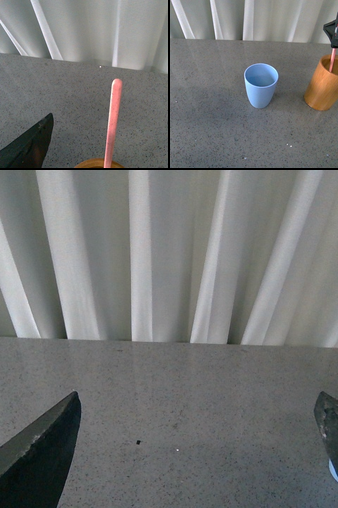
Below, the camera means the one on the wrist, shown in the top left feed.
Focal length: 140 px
> Tell me the horizontal and vertical moves to align the end effector with the chopstick seen at x=112, y=122. In m, please. Just the number. Use signs: + is left and down.
-0.005, 0.011
> How far ahead, along the approach direction, is the chopstick seen at x=112, y=122 from the gripper fingers? In m, please. Just the number.
0.005
